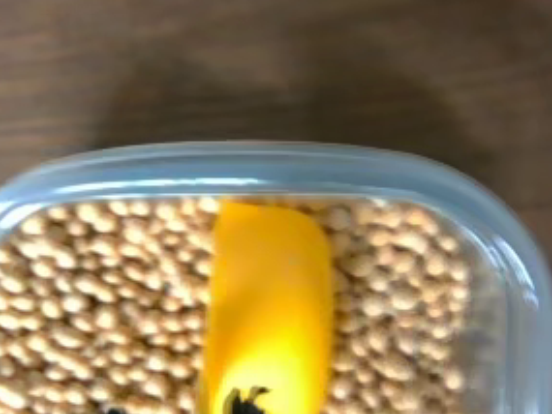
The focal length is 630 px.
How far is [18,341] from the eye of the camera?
0.567 ft

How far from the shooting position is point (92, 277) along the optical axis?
0.176 m

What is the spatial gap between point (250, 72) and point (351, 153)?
0.078 meters

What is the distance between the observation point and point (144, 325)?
0.180 meters

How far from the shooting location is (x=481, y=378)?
0.598 feet

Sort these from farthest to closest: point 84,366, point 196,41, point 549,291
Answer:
point 196,41 > point 84,366 > point 549,291

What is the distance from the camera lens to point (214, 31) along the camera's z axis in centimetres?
22.3

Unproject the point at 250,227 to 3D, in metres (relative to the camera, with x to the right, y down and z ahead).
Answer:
(-0.007, 0.006, 0.172)

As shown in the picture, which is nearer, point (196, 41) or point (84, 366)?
point (84, 366)

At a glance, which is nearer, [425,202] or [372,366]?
[425,202]

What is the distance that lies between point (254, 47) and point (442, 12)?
0.061 meters

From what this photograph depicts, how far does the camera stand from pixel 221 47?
22.4 cm

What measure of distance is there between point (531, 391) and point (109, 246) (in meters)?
0.114

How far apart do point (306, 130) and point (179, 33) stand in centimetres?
5.7

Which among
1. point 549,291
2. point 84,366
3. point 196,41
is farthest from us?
point 196,41

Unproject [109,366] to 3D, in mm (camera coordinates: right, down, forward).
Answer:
(-49, 47, 179)

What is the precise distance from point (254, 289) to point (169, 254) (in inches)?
1.16

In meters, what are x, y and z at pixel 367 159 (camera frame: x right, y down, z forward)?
(0.021, -0.011, 0.159)

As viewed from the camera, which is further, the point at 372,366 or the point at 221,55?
the point at 221,55

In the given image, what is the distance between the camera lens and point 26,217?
6.70 inches

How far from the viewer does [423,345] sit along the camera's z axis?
0.627 feet

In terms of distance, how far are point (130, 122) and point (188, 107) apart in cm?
2.3

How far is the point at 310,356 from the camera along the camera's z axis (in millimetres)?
167
